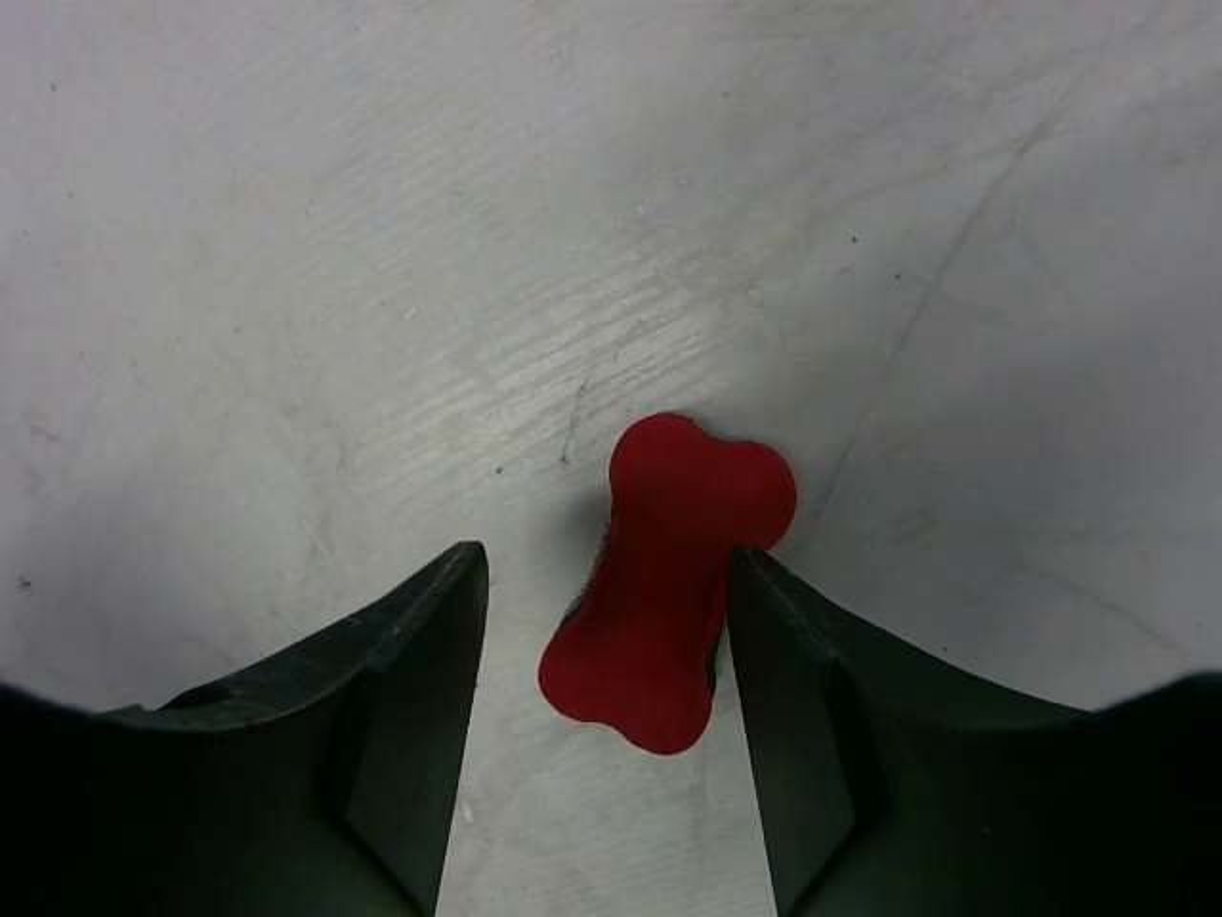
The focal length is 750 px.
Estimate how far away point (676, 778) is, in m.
0.18
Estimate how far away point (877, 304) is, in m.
0.16
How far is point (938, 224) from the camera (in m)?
0.15
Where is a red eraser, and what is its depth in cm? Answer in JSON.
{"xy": [625, 663], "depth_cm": 16.3}
